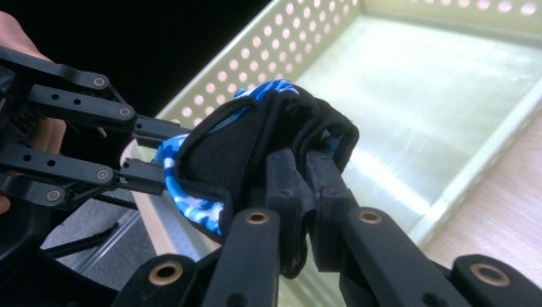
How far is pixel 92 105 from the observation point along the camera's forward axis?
0.493 feet

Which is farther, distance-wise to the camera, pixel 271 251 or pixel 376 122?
pixel 376 122

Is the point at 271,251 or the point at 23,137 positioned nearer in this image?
the point at 271,251

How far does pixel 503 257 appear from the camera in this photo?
0.513ft

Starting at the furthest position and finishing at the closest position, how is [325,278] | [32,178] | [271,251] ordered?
[325,278]
[32,178]
[271,251]

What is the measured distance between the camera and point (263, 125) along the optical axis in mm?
113

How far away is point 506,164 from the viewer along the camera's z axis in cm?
17.8

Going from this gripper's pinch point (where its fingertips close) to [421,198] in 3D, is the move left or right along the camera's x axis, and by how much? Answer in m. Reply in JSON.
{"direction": "right", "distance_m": 0.095}

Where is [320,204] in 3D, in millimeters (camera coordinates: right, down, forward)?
(13, 13, 74)

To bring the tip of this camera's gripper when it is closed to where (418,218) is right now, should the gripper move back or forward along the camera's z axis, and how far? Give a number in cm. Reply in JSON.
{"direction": "forward", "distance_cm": 7.3}

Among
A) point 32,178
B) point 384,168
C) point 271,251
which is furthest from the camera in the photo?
point 384,168

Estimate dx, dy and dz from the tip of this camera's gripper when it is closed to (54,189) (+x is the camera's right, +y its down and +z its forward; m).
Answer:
(-0.115, 0.011, 0.022)

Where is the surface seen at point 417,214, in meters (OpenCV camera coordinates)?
(0.100, 0.041, 0.187)

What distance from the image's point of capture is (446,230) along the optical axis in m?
0.174

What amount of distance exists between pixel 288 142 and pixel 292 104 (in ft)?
0.052

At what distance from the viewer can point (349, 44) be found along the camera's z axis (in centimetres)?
29.7

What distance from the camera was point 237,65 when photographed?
25.8cm

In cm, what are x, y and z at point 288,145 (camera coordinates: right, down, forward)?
(0.7, -0.3, 11.4)

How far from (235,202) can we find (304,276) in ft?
0.434

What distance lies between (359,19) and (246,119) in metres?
0.250

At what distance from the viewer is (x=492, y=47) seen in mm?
221

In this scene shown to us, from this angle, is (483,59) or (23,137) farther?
(483,59)

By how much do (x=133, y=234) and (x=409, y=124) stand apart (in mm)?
1300

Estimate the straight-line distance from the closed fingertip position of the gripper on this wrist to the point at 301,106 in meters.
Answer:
0.027

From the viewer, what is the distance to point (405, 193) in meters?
0.197

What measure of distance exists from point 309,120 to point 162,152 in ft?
0.275

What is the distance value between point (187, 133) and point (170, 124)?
0.011 metres
